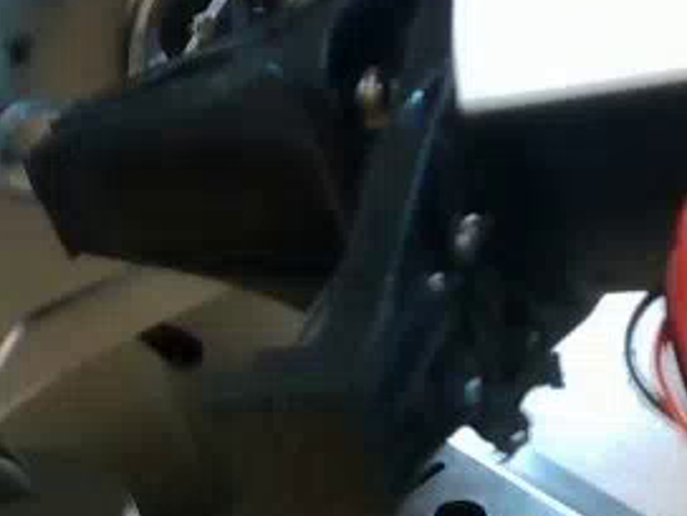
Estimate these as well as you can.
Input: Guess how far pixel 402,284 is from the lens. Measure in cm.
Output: 18.5
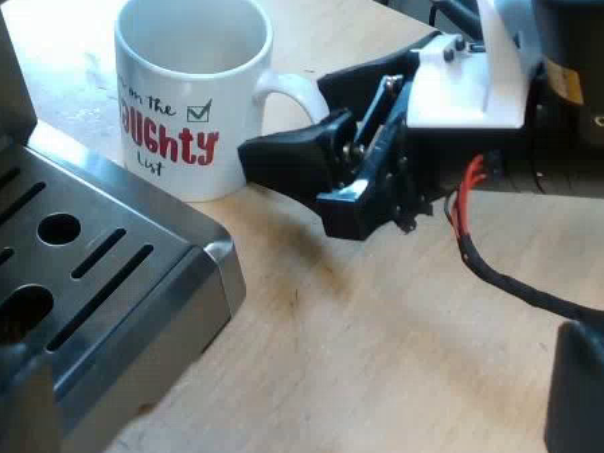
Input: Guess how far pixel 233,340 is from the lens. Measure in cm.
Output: 40.6
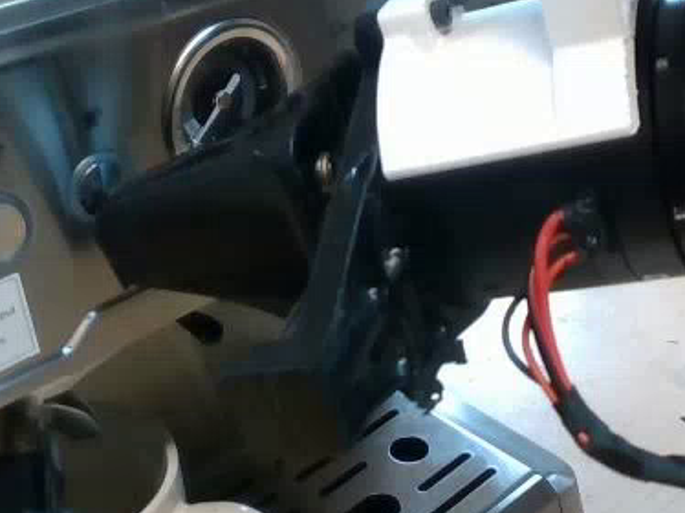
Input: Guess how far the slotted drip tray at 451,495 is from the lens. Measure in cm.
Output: 48.8
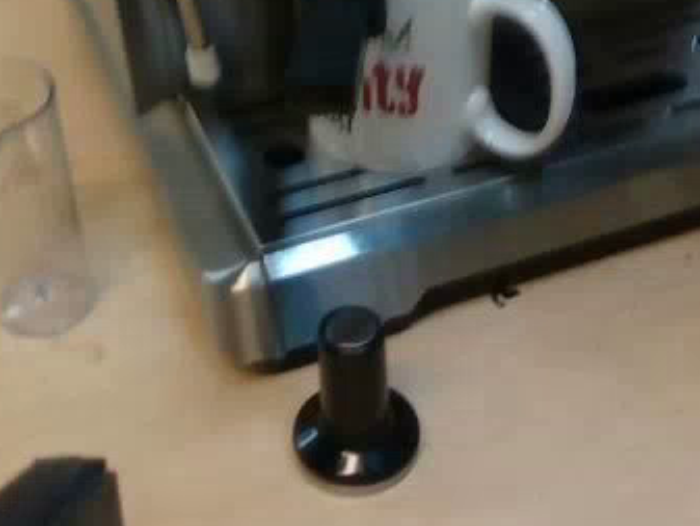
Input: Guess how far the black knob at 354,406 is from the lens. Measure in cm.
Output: 46.5
